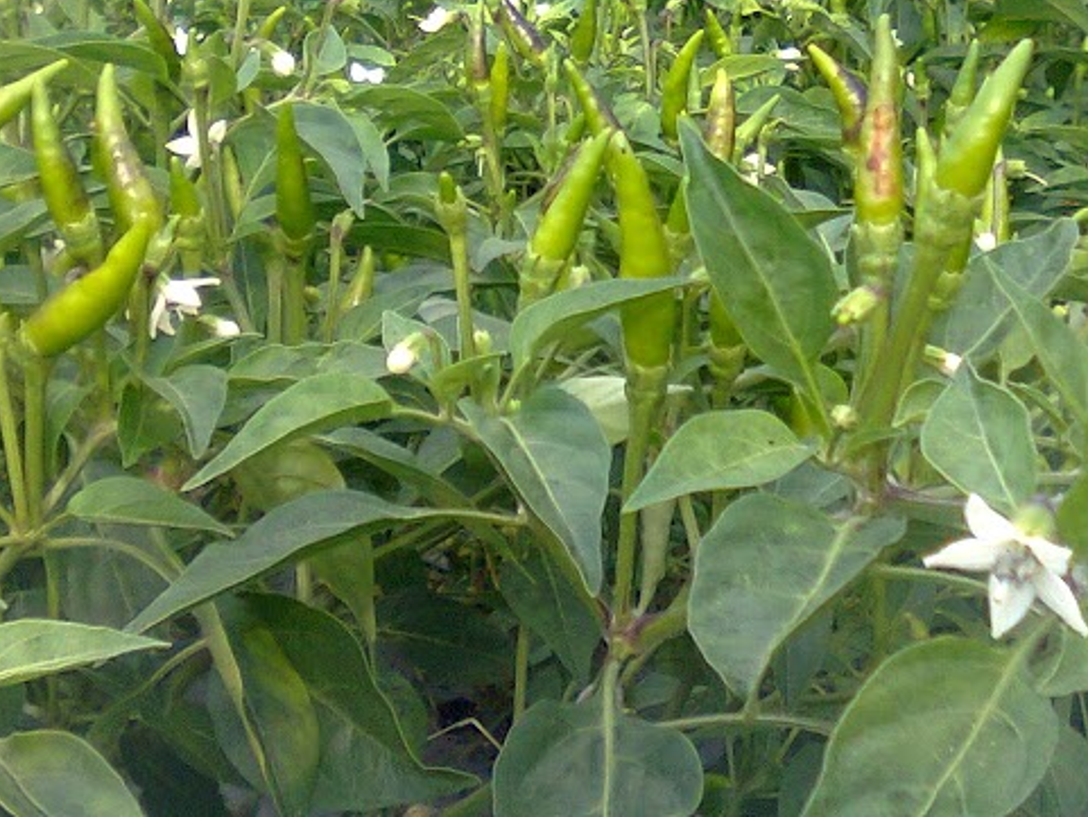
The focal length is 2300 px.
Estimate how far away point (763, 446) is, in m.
0.377
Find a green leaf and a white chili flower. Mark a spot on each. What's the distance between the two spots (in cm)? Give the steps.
Green leaf: pixel (279, 544), depth ≈ 38.9 cm
White chili flower: pixel (1012, 569), depth ≈ 35.0 cm
Difference in the image plane ≈ 11.6 cm
Depth difference = 38.9 − 35.0 = 3.9 cm
Distance = √(difference in the image plane² + depth difference²) = √(11.6² + 3.9²) = 12.2 cm
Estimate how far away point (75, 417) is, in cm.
44.7
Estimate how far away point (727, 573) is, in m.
0.356
